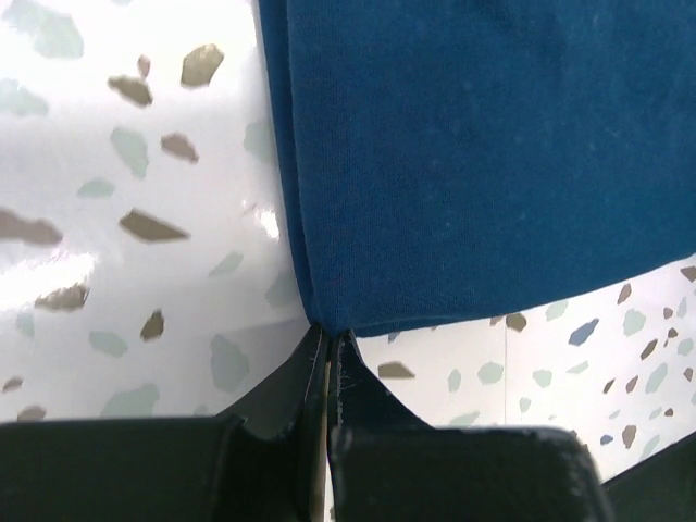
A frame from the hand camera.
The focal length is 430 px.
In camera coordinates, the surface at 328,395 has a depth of 8.7 cm.
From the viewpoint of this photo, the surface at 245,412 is 7.5 cm away.
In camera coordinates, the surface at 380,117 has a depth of 13.2 cm.
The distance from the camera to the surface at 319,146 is 12.8 cm.
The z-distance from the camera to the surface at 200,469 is 3.1 cm.
